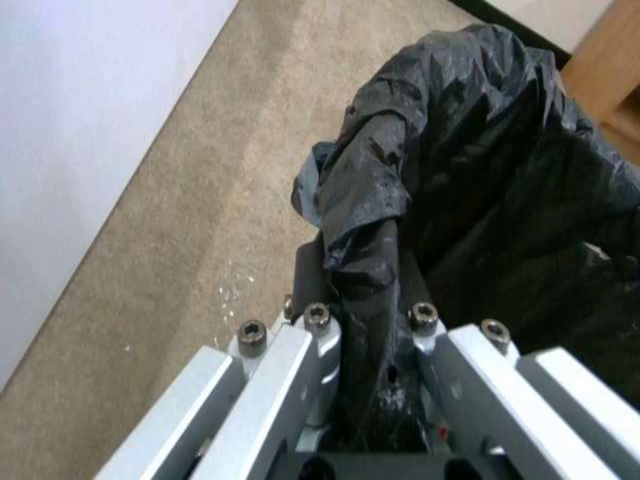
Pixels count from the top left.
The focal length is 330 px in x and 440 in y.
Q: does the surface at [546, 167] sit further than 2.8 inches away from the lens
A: Yes
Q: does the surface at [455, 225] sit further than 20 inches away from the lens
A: No
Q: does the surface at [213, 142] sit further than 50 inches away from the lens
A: No
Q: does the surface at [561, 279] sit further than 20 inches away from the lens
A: No
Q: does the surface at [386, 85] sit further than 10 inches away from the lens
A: No
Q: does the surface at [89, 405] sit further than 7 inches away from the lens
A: Yes
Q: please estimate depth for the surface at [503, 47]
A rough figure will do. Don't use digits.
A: Six inches
